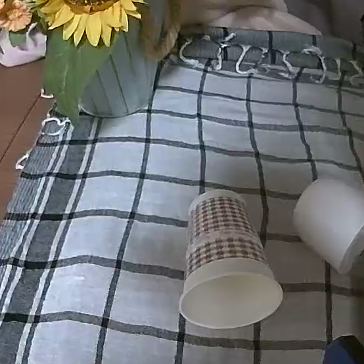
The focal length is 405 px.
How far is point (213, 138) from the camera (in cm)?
43.8
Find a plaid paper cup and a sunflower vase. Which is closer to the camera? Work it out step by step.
Plaid paper cup: pixel (226, 262), depth ≈ 26.6 cm
Sunflower vase: pixel (114, 75), depth ≈ 41.4 cm
Comparison: 26.6 < 41.4
Closer: plaid paper cup
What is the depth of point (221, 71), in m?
0.519
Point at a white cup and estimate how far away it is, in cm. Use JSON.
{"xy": [338, 224], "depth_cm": 29.2}
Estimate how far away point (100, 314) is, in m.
0.319
